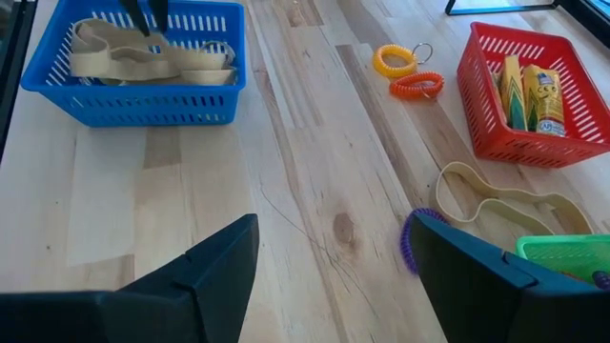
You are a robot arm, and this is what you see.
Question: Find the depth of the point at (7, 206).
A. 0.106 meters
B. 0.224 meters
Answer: B

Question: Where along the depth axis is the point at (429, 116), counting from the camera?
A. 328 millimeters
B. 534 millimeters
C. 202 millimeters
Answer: A

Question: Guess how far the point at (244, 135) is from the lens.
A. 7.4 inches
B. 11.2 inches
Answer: B

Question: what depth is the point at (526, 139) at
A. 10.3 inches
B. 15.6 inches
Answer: A

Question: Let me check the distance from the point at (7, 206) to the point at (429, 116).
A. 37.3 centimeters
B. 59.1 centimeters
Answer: A

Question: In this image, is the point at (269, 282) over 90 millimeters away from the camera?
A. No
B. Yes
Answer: B

